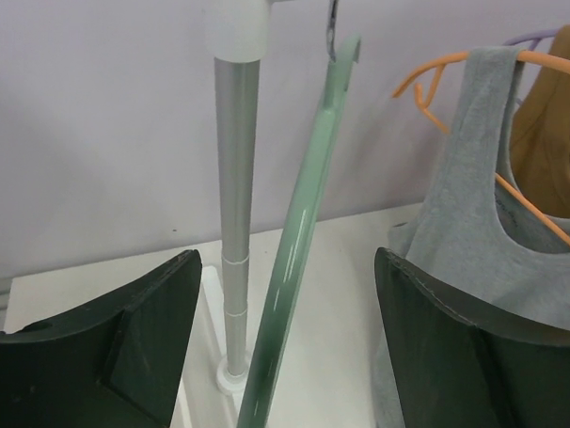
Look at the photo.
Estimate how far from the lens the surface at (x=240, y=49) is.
Roughly 14.5 cm
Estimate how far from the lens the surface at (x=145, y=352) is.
Roughly 9.4 cm
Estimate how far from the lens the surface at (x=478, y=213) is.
Roughly 34.0 cm
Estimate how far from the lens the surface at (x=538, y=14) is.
Roughly 50.9 cm
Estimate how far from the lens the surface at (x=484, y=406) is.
Roughly 6.7 cm
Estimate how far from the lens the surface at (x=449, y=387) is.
Roughly 8.1 cm
